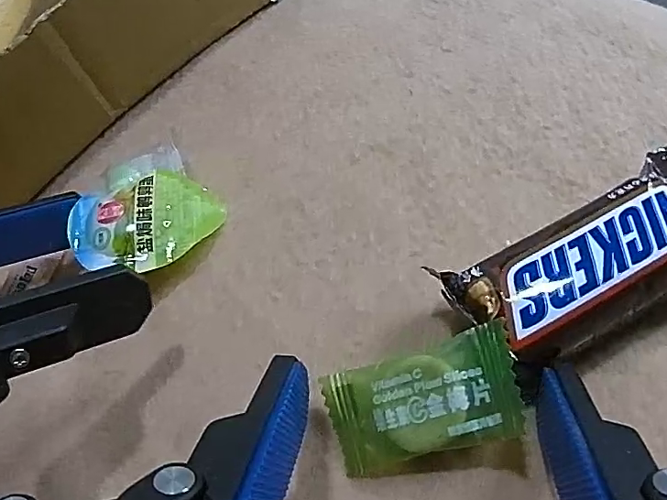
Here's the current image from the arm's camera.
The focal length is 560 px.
The distance between the lens and the thin green packet located at (x=450, y=396) is 4 inches.
